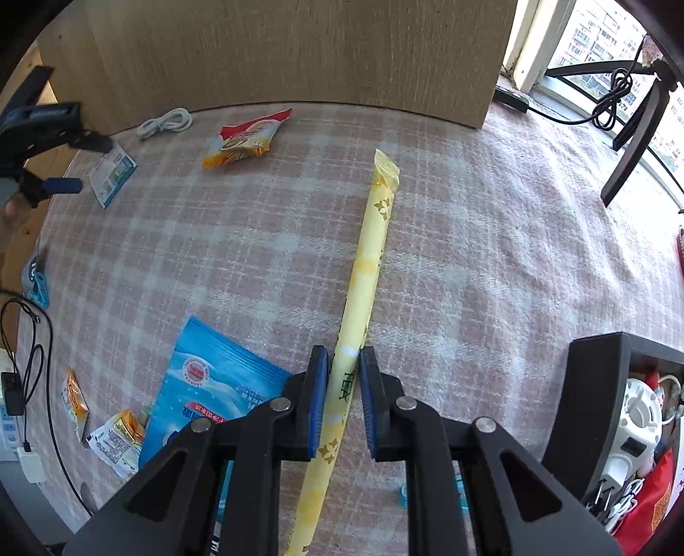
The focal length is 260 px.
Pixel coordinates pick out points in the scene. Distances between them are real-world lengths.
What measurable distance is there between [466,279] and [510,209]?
0.252ft

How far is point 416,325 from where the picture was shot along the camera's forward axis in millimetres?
153

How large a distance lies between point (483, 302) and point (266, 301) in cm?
14.1

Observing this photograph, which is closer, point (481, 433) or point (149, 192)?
point (481, 433)

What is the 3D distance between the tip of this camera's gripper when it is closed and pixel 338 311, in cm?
3.5

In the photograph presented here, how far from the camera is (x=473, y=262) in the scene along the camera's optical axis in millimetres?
162

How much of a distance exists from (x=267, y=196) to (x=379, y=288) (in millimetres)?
107

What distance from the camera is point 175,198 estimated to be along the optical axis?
191 millimetres

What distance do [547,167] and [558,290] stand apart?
130 millimetres

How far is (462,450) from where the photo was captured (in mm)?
65

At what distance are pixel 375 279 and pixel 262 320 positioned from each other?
75 millimetres

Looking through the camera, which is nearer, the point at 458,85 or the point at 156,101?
the point at 458,85

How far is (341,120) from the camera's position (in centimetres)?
20.2

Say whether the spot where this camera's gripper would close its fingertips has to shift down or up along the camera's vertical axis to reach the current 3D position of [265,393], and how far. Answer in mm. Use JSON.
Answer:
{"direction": "down", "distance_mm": 26}

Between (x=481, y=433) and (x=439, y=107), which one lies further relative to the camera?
(x=439, y=107)

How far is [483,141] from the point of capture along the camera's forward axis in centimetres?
19.2

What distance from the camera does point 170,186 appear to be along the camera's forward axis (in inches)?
7.68

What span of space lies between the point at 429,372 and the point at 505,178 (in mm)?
169

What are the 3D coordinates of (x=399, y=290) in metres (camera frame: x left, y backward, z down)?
(-0.034, -0.160, 0.004)

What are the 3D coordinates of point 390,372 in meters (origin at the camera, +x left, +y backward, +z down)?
(-0.027, -0.146, 0.052)

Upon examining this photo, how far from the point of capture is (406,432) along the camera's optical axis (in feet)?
0.234

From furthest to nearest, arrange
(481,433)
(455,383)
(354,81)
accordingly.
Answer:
(354,81) → (455,383) → (481,433)

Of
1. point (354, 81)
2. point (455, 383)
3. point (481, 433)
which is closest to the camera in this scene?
point (481, 433)

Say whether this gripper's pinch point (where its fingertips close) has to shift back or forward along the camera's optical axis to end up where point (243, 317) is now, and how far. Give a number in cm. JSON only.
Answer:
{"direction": "forward", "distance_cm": 3.0}

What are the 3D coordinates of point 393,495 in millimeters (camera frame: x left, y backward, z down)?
(-31, -121, 131)

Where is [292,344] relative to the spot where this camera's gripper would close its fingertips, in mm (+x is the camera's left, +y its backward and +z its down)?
(32, -24, 0)

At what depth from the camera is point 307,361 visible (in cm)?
14.9
